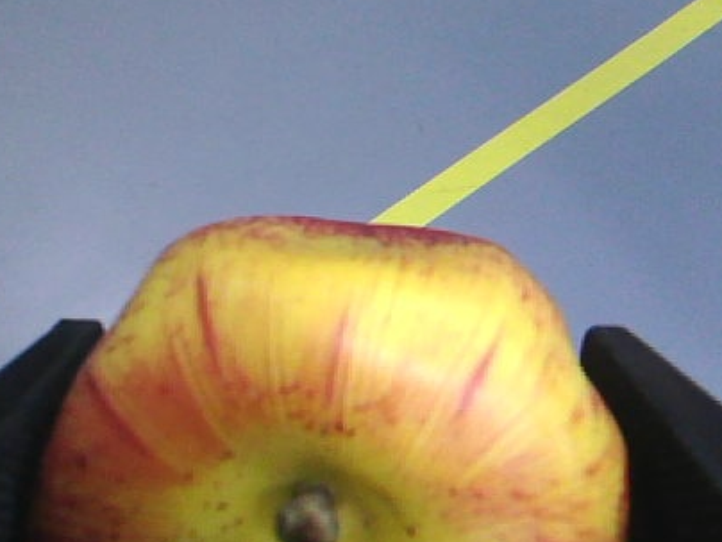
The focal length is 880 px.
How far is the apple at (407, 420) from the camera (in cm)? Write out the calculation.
Actual span ≈ 6.1 cm
Endpoints: (56, 420), (613, 420)
Span in pixels = 613 − 56 = 557 px
Distance = focal length × actual span / span in pixels = 880 × 6.1 / 557 = 9.6 cm
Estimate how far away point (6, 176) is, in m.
1.377
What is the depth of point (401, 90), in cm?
141.8
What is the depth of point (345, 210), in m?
1.302
